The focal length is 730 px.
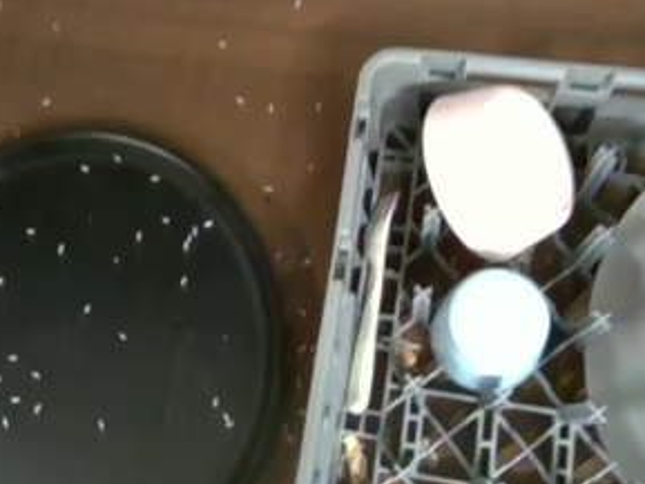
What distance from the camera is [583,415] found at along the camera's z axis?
476 millimetres

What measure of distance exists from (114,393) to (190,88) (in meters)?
0.260

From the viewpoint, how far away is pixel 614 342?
1.609 feet

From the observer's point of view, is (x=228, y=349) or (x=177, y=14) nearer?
(x=228, y=349)

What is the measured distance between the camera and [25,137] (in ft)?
1.976

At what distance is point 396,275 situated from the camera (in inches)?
21.21

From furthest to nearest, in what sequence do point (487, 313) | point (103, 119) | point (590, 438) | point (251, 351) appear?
point (103, 119) → point (251, 351) → point (590, 438) → point (487, 313)

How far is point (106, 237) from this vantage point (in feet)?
1.913

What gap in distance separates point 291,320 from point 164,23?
296 millimetres

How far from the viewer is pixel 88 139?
59.6 centimetres

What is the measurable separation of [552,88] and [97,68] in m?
0.389

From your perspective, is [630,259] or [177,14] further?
[177,14]

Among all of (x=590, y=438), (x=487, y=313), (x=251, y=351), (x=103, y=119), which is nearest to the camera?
(x=487, y=313)

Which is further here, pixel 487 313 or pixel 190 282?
pixel 190 282

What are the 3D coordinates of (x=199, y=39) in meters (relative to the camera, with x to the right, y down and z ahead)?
(-0.110, -0.182, 0.632)

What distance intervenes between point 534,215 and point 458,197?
0.048 m

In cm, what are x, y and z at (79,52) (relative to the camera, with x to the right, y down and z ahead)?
(-22.2, -17.3, 64.1)

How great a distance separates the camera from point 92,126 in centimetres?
61.7

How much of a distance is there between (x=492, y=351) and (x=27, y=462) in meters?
0.349

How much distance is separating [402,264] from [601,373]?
0.497ft

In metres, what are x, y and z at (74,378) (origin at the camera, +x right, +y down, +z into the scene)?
(-0.188, 0.103, 0.554)

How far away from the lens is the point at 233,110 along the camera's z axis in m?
0.608

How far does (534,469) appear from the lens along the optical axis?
49.8cm
